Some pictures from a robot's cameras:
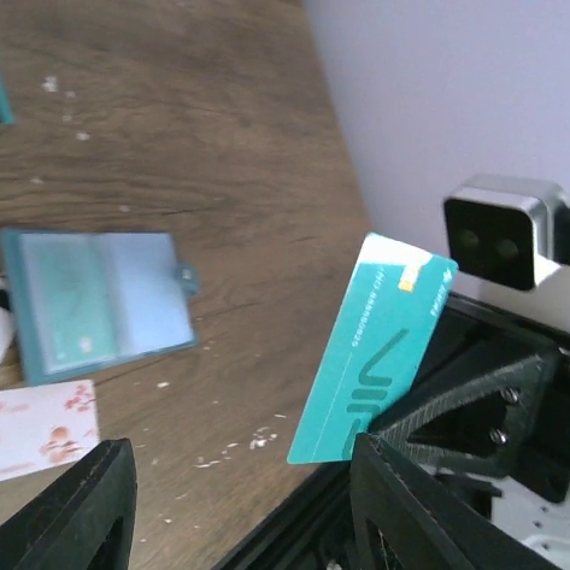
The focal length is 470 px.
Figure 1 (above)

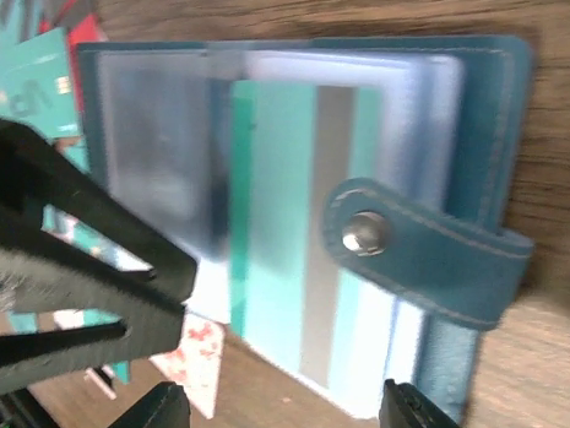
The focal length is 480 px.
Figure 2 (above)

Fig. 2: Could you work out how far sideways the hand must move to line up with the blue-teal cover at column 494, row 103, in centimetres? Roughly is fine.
right: 4 cm

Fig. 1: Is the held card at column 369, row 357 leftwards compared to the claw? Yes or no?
no

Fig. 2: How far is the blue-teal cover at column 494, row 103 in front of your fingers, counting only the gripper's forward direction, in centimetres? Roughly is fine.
about 3 cm

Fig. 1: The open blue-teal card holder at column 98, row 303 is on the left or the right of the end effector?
left

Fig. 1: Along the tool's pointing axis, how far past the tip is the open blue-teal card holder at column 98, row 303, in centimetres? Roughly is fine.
about 24 cm

